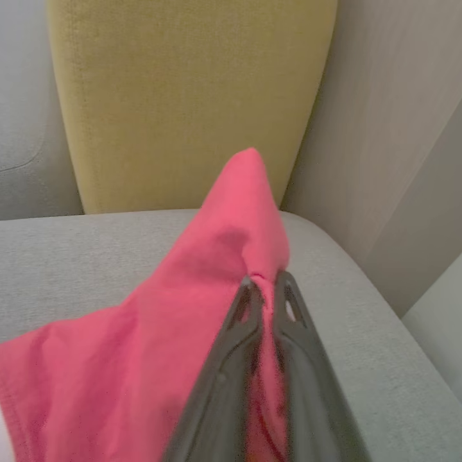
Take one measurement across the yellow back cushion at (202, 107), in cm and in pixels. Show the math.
True span: about 29.9 cm
Edge pixels: (61, 107), (312, 107)
Span in the image = 312 - 61 = 251 px
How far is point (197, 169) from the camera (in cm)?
41.2
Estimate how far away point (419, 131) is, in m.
0.33
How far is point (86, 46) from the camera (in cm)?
29.4
